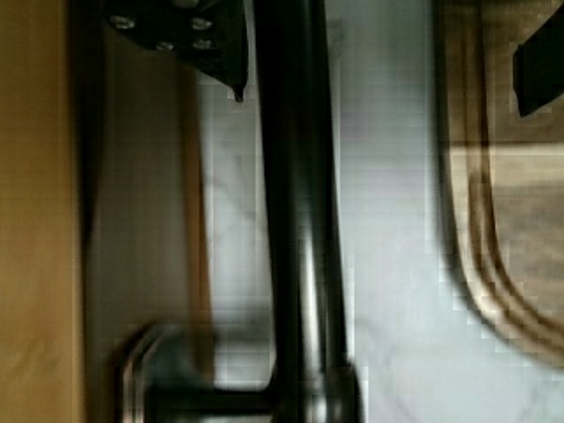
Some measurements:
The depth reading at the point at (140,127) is 16.4 centimeters.
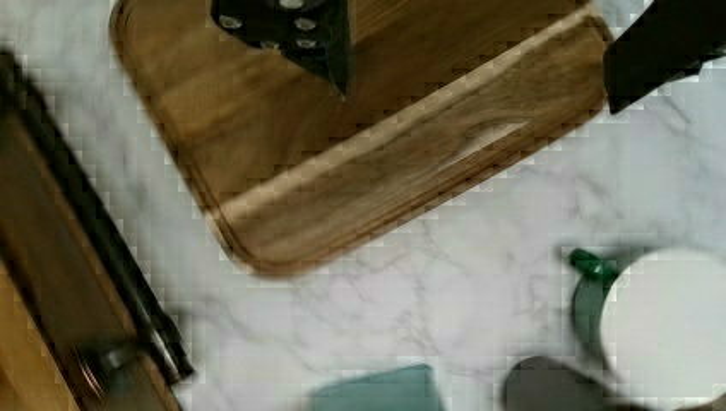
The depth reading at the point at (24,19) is 49.3 centimeters.
